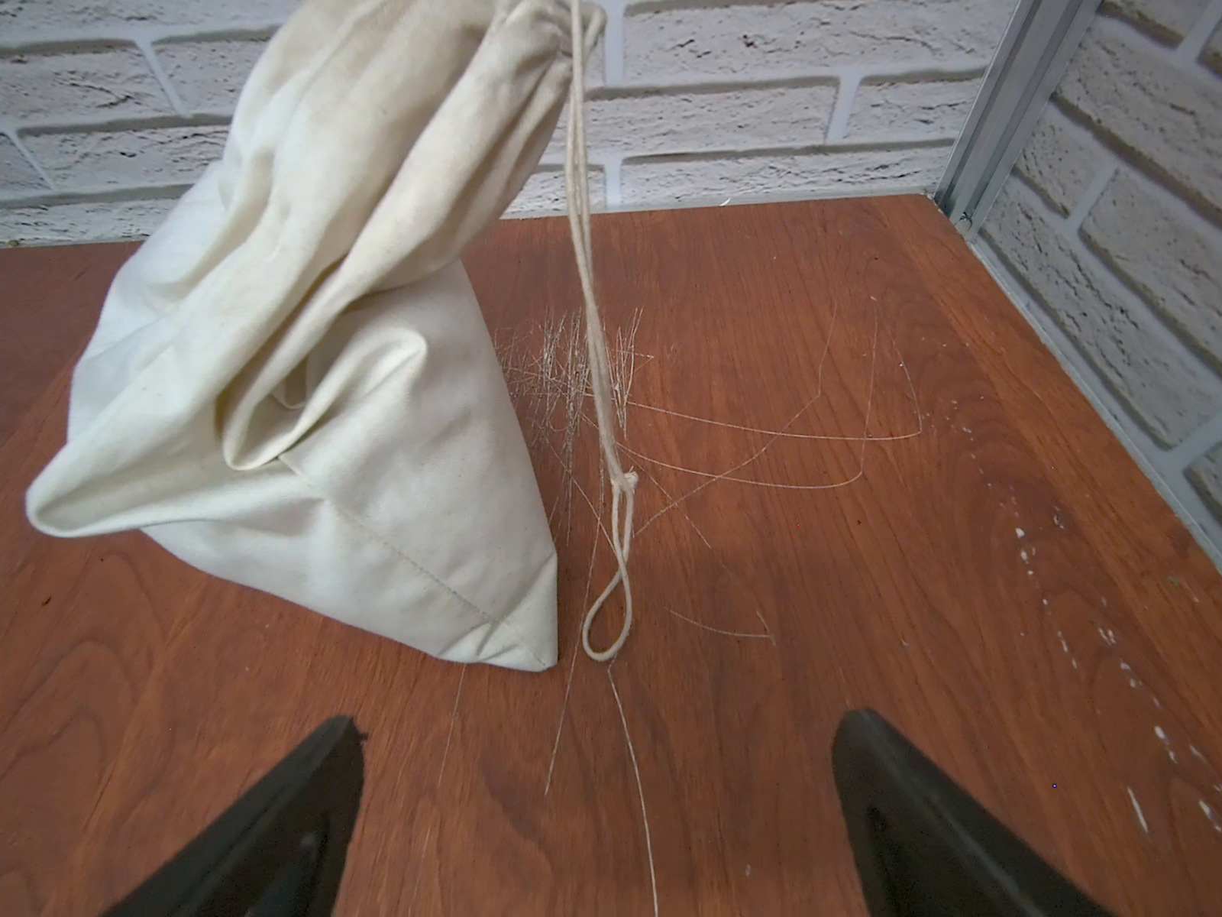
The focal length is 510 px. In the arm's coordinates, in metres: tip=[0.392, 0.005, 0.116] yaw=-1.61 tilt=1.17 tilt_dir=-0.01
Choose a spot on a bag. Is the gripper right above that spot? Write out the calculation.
Bag: pixel (295, 431)
Where the gripper would land: (623, 827)
Gap right in the picture ≈ -0.084 m
Gap up in the picture ≈ 0.069 m
Picture right, in the arm's axes = (cos(yaw), sin(yaw)) = (cos(-1.61), sin(-1.61)) = (-0.039, -0.999)
Picture up, in the arm's axes = (-sin(yaw), cos(yaw)) = (0.999, -0.039)
Move = gap right × picture right + gap up × picture up = -0.084 × (-0.039, -0.999) + 0.069 × (0.999, -0.039) = (0.072, 0.081) m
Goal = tip + move = (0.392, 0.005) + (0.072, 0.081) = (0.464, 0.086) m
Distance to move = √(0.072² + 0.081²) = 0.108 m
Lined up (within 0.02 m)? 0.108 ≥ 0.02, so no
